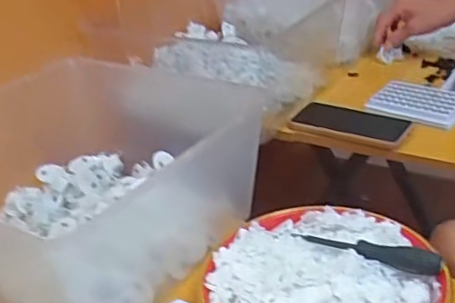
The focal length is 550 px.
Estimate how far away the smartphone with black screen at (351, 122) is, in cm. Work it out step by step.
Opposite edges: (296, 113), (407, 135)
Physical size ≈ 16.1 cm
Size in pixels = √((407 − 296)² + (135 − 113)²) = 113 px
Depth = focal length × physical size ÷ size in pixels = 550 × 16.1 ÷ 113 = 78.4 cm
